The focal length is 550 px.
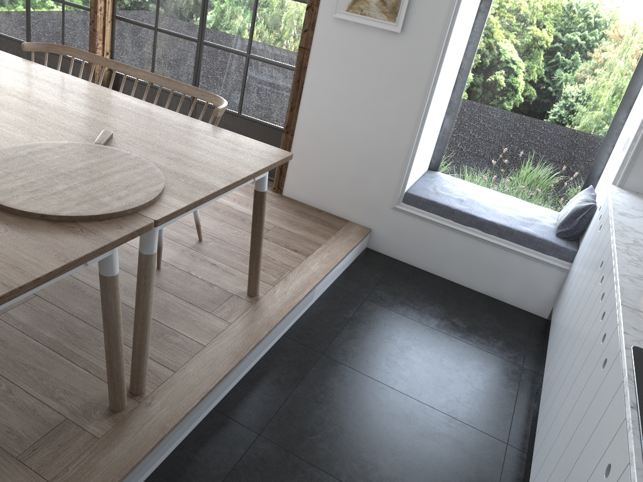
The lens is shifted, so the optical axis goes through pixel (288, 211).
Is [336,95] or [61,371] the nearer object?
[61,371]

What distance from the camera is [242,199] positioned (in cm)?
373

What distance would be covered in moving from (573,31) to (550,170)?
860 millimetres

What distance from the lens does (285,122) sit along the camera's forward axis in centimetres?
372

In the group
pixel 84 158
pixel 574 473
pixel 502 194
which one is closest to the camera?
pixel 574 473

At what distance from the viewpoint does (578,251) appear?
10.1ft

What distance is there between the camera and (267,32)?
147 inches

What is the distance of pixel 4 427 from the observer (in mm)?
1815

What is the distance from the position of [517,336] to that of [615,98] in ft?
5.09

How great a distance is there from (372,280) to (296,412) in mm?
1241

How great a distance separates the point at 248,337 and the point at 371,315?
845 millimetres

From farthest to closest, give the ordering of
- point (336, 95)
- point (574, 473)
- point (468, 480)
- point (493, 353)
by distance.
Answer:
1. point (336, 95)
2. point (493, 353)
3. point (468, 480)
4. point (574, 473)

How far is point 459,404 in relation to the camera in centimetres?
251

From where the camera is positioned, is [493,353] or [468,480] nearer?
[468,480]

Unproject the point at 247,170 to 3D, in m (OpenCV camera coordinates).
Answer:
(-0.17, -0.16, 2.19)

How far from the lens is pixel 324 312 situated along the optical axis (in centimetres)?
297

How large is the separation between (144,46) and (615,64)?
10.5ft

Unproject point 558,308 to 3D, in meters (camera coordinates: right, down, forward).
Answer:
(1.45, 0.52, 2.99)

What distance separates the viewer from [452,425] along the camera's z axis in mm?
2381

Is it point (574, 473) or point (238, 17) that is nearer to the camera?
point (574, 473)

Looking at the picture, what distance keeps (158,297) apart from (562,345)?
183 cm

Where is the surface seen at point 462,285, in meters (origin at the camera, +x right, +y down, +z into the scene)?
(1.09, 0.47, 3.49)

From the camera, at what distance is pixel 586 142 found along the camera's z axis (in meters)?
3.47
